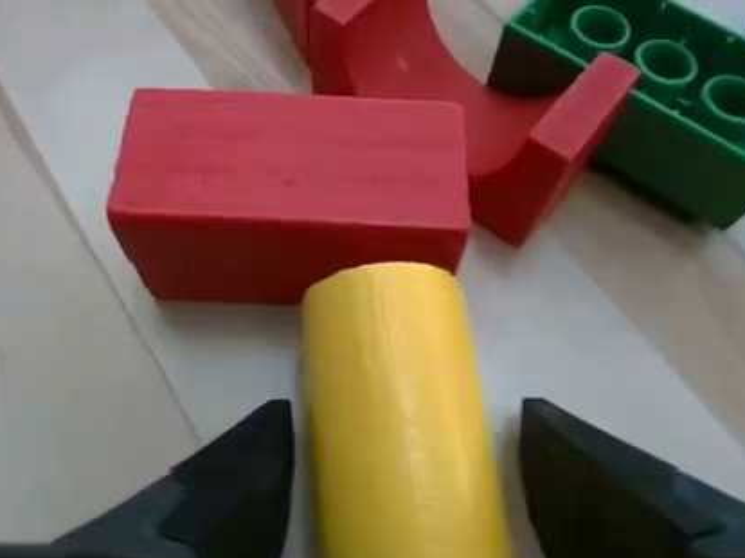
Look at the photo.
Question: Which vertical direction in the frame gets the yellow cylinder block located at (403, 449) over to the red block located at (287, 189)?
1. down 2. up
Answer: 2

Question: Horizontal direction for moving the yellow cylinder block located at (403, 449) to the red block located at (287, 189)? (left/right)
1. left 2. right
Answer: 1

